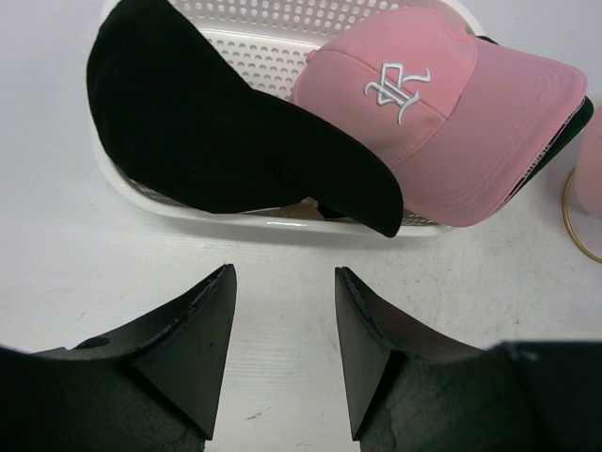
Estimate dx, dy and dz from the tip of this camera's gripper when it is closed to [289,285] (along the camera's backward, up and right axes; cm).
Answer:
(-24.6, -4.2, -0.5)

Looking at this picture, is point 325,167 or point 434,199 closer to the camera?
point 325,167

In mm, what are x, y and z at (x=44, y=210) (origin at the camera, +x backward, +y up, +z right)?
(-361, 19, -251)

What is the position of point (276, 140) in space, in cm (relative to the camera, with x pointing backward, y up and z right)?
(-23.5, 5.7, -1.5)

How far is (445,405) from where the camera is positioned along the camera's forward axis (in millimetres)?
47

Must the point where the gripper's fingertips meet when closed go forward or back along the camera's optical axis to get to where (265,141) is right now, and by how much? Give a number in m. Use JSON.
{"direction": "forward", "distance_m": 0.086}

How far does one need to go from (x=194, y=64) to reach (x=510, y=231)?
0.403 meters

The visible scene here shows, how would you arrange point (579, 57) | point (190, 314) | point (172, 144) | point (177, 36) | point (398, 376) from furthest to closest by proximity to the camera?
point (579, 57) → point (172, 144) → point (177, 36) → point (190, 314) → point (398, 376)

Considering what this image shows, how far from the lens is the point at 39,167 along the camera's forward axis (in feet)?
1.190

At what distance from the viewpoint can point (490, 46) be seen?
1.024 ft

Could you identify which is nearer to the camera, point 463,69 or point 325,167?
point 325,167

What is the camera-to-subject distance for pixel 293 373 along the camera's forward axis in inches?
15.32

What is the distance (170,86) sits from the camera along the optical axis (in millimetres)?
221

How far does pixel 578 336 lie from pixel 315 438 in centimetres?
34.3

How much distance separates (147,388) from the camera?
0.212ft

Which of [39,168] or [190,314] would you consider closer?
[190,314]

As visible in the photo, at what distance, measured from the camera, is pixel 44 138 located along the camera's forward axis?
1.198ft

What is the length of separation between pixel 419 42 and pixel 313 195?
0.151m

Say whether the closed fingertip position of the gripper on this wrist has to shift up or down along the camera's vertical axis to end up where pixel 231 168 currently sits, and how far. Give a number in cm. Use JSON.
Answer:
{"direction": "up", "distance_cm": 5.8}

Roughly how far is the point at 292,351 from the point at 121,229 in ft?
0.707

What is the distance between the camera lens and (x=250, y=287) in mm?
388

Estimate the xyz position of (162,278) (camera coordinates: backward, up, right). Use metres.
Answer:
(-0.375, -0.049, -0.139)

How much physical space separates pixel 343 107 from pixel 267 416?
0.312m

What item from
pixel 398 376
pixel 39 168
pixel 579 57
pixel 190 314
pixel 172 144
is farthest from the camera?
pixel 579 57

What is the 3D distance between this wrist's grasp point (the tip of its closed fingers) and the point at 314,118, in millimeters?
113

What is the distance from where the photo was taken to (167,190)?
0.254m

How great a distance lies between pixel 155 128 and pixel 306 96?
14.6 cm
